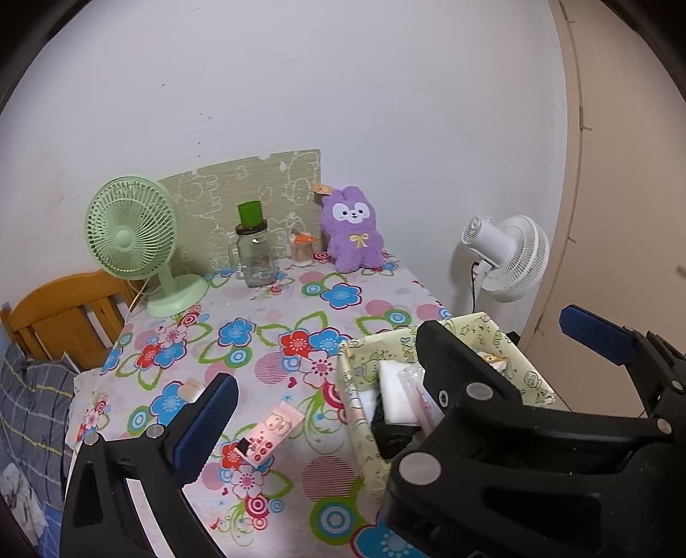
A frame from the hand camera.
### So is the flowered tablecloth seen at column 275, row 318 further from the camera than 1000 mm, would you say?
no

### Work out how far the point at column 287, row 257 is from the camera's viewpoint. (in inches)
The depth is 27.5 in.

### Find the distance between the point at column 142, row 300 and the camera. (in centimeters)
It's about 55.4 cm away.

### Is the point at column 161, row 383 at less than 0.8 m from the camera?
yes

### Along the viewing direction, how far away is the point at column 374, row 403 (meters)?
Depth: 0.300 m.

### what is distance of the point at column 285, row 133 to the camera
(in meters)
About 0.533 m from the camera.

